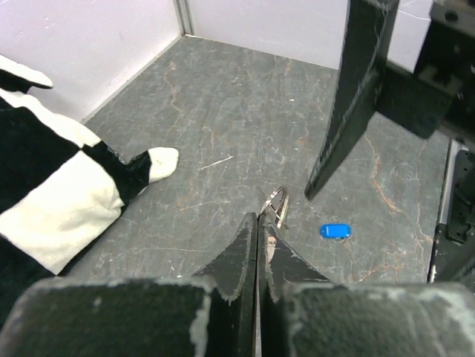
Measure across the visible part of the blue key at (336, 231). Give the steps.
Actual size: about 4.7 cm
Opposite edges: (320, 231), (350, 231)
Size in the image = 350 - 320 = 30 px
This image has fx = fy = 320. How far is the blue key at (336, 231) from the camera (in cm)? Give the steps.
Distance from the camera = focal length * actual size / size in the image = 320 * 4.7 / 30 = 50.1 cm
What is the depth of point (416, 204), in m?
0.536
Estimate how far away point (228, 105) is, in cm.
69.8
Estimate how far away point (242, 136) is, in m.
0.640
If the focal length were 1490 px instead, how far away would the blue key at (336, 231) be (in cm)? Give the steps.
Distance from the camera = focal length * actual size / size in the image = 1490 * 4.7 / 30 = 233.4 cm
